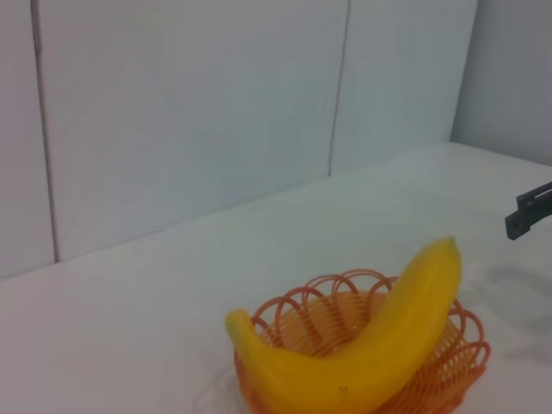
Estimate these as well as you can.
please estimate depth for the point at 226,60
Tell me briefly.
529 mm from the camera.

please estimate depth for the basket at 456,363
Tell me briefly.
339 mm from the camera.

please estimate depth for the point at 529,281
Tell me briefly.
500 mm from the camera.

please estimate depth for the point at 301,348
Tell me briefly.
355 mm from the camera.

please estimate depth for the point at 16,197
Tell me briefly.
427 mm from the camera.

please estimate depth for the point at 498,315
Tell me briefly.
443 mm from the camera.

